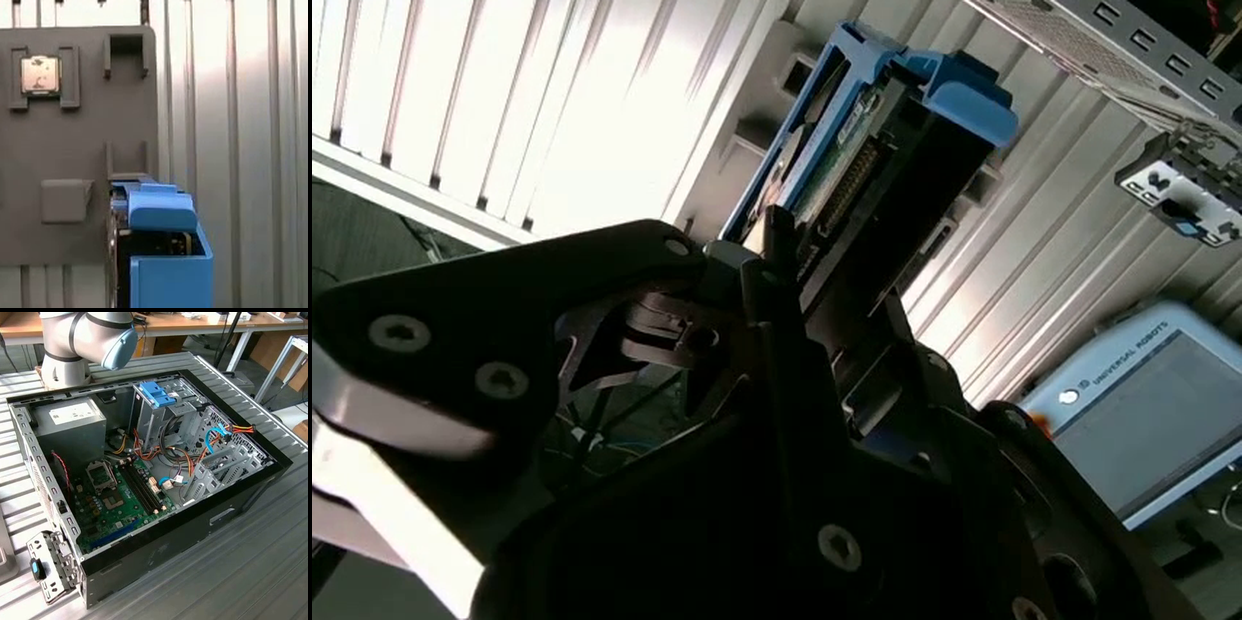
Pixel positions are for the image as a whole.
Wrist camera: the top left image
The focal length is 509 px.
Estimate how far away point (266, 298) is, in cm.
48.1
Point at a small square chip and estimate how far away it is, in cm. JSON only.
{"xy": [43, 76], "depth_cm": 45.6}
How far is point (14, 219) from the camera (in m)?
0.471
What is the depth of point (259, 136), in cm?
47.9
